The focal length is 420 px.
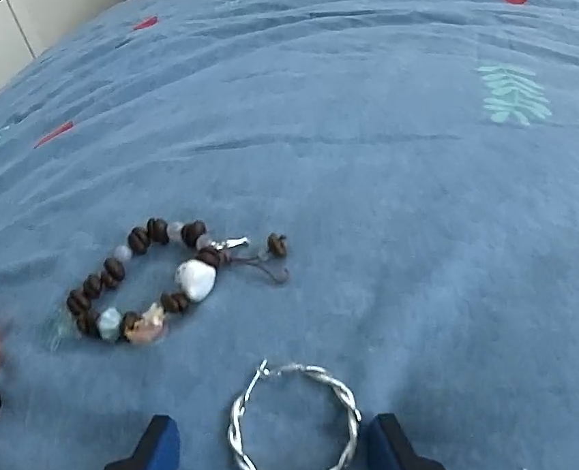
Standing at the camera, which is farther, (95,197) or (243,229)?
(95,197)

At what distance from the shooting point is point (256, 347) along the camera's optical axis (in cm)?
12.9

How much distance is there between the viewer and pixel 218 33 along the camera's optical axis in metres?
0.41

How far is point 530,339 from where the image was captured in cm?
11.3

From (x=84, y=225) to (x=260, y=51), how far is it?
22.1 centimetres

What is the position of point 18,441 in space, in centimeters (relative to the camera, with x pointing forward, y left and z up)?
(11.8, 10.2, -7.2)

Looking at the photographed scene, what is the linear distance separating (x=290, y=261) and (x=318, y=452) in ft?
0.23

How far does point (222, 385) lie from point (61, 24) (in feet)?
5.16

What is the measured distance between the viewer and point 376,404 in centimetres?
10.8

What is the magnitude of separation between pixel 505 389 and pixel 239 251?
106mm

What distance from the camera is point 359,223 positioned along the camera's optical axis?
161mm

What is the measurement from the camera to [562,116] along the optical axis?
209mm

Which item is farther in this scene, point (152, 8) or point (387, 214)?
point (152, 8)

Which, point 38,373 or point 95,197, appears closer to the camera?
point 38,373

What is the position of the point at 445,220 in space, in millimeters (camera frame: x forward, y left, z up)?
(156, -60, 7)

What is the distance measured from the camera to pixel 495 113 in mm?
213

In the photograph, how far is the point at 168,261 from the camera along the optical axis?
16.5 cm

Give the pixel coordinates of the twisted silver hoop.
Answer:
(294, 429)
